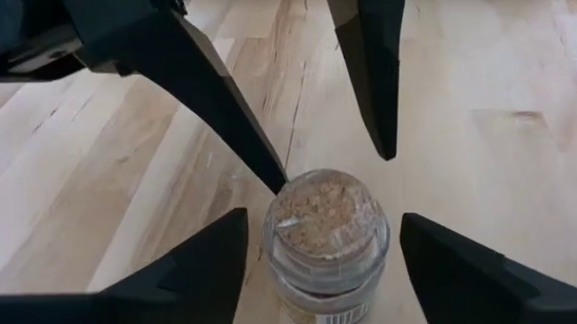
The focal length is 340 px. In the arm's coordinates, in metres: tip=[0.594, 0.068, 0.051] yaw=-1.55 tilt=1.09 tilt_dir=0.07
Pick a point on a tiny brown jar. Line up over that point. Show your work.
Tiny brown jar: at (326, 246)
Spot straight below the gripper: (328, 225)
Gap right in the picture ≈ -0.001 m
Gap up in the picture ≈ -0.010 m
Picture right, in the arm's axes = (cos(yaw), sin(yaw)) = (cos(-1.55), sin(-1.55)) = (0.021, -1.000)
Picture up, in the arm's axes = (-sin(yaw), cos(yaw)) = (1.000, 0.021)
Move = gap right × picture right + gap up × picture up = -0.001 × (0.021, -1.000) + (-0.010) × (1.000, 0.021) = (-0.010, 0.001) m
Target = tip + move = (0.594, 0.068) + (-0.010, 0.001) = (0.584, 0.069) m
Distance to move = √((-0.010)² + 0.001²) = 0.010 m
Already lined up (within 0.02 m)? 0.010 < 0.02, so yes
